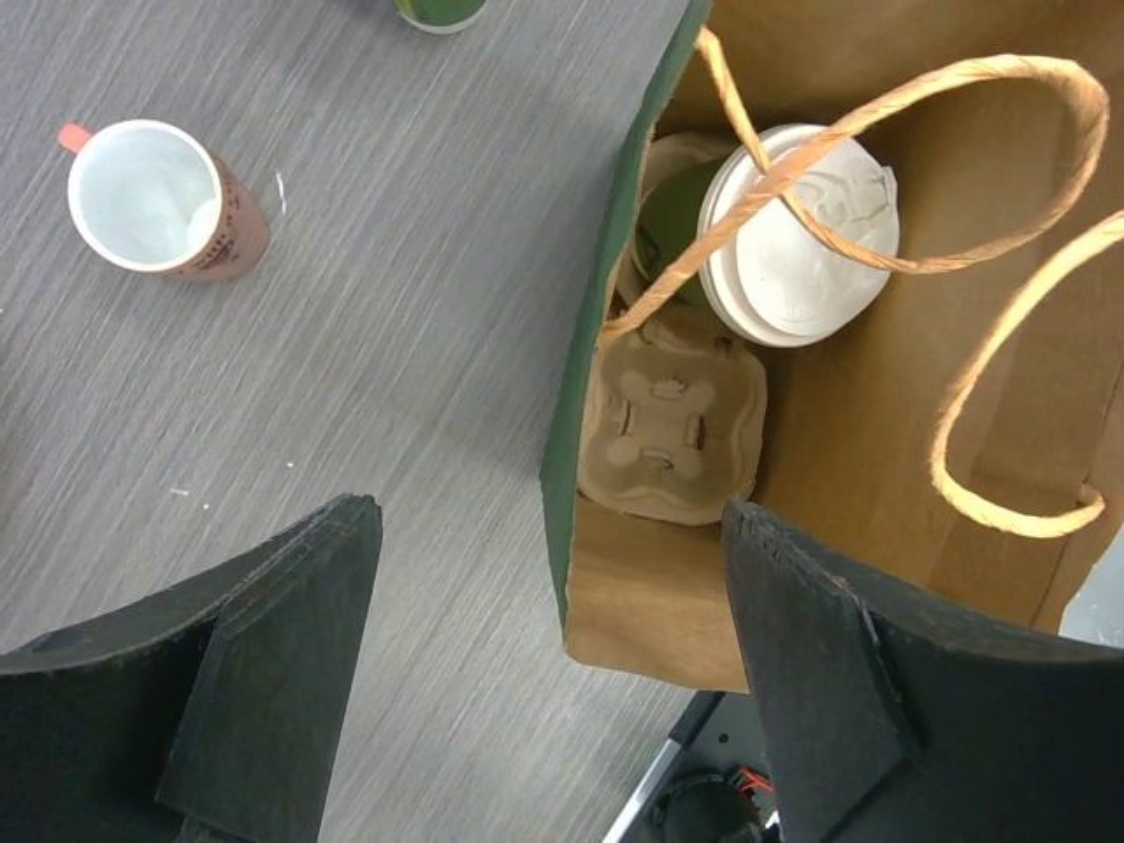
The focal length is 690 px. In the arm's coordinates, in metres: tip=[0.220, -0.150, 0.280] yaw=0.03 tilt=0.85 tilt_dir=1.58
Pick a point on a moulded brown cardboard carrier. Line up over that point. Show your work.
Moulded brown cardboard carrier: pixel (677, 422)
Going straight down, the gripper lands at: (538, 444)
Gap right in the picture ~ 0.080 m
Gap up in the picture ~ 0.014 m
Picture right, in the arm's axes = (cos(yaw), sin(yaw)) = (cos(0.03), sin(0.03)) = (1.000, 0.030)
Picture up, in the arm's axes = (-sin(yaw), cos(yaw)) = (-0.030, 1.000)
Move = gap right * picture right + gap up * picture up = 0.080 * (1.000, 0.030) + 0.014 * (-0.030, 1.000) = (0.080, 0.016) m
Goal = tip + move = (0.220, -0.150) + (0.080, 0.016) = (0.300, -0.134) m
Distance to move = sqrt(0.080**2 + 0.016**2) = 0.082 m
Lined up before the move (within 0.02 m)? 0.082 >= 0.02, so no
